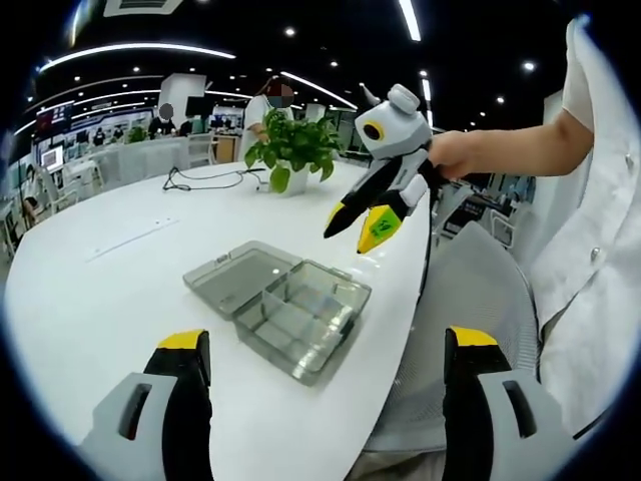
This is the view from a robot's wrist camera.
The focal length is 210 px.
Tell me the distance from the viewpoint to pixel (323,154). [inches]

26.3

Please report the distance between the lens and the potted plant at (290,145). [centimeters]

64.3

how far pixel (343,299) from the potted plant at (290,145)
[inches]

21.1

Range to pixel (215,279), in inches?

10.9

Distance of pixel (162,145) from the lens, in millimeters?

820

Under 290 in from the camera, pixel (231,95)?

Yes

